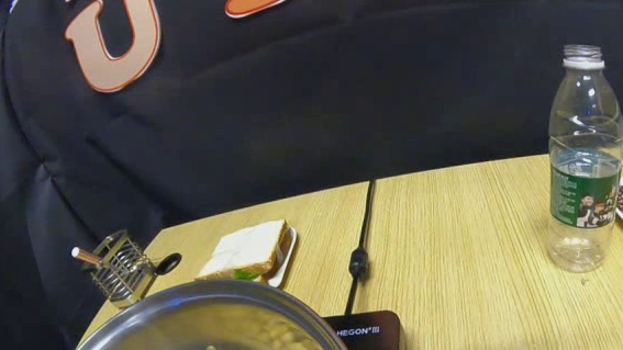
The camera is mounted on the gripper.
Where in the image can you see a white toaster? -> Not in view
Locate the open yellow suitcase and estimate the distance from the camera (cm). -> Not in this picture
Which object lies further away from the lens, the spot at (395, 293) or the spot at (310, 137)? -> The spot at (310, 137)
